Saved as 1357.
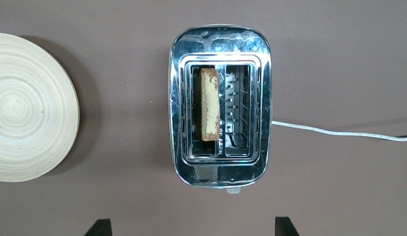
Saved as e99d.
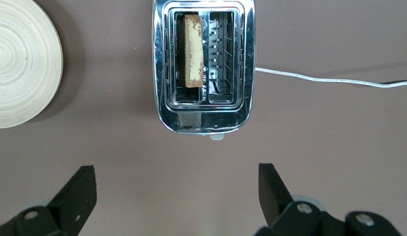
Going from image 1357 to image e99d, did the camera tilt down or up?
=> down
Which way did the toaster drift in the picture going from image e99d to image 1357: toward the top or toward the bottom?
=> toward the bottom
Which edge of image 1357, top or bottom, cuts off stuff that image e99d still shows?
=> bottom
